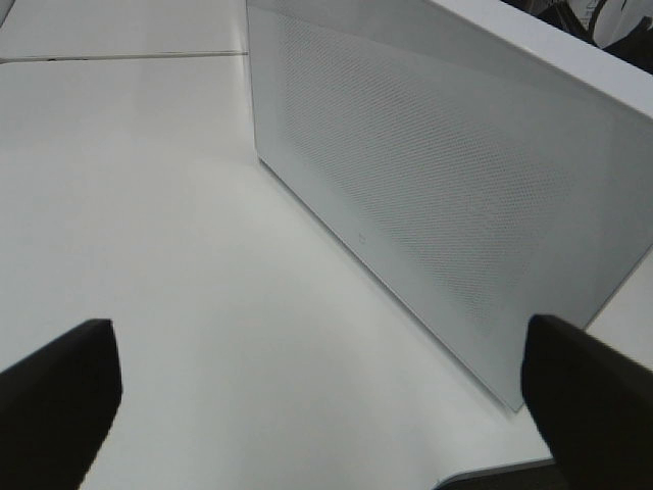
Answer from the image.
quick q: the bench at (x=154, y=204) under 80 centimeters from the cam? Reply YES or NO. YES
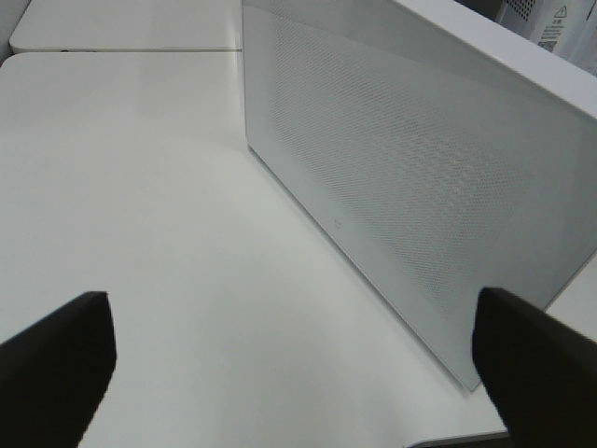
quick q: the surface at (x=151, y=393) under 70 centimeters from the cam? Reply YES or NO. YES
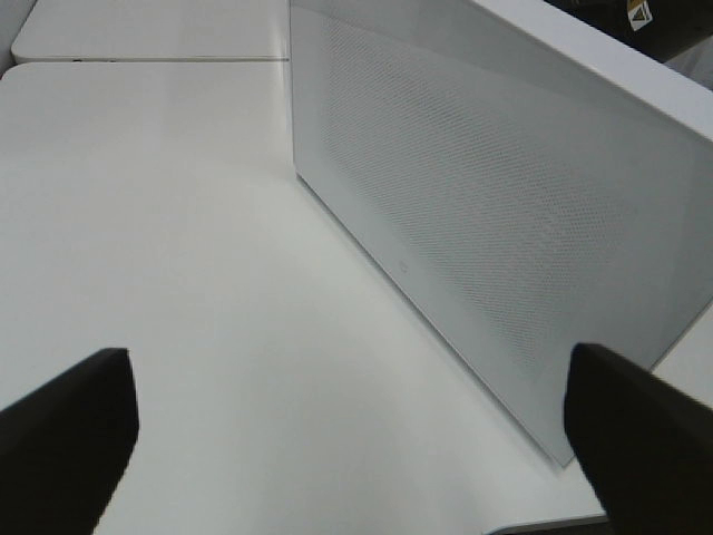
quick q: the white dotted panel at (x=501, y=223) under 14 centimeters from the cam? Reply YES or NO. NO
